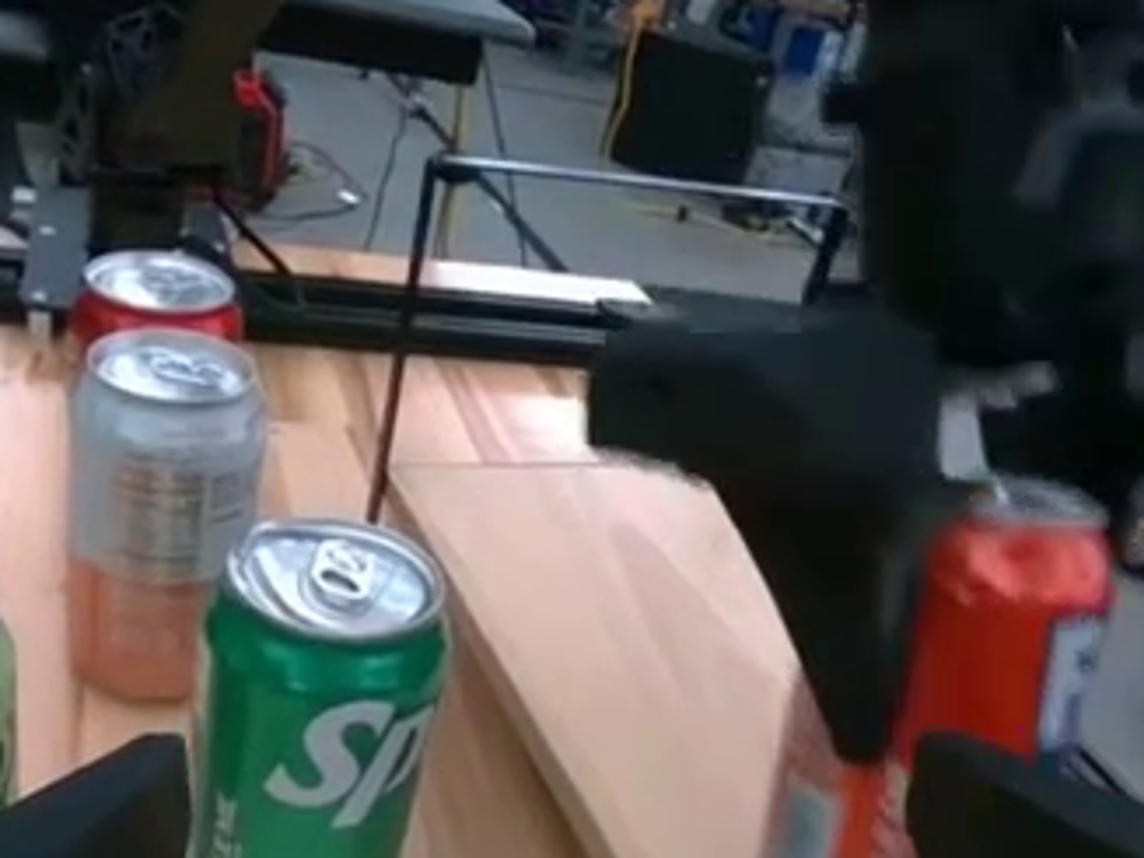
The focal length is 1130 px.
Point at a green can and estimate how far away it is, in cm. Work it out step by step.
Position in the image: (330, 646)
Edge pixels: (192, 721), (424, 755)
Apparent size = √((424 − 192)² + (755 − 721)²) = 234 px
Real size ≈ 6.3 cm
Distance from the camera = focal length × real size / apparent size = 1130 × 6.3 / 234 = 30.4 cm
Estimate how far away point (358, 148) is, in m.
3.56
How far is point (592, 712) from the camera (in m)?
0.39
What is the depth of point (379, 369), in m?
0.70
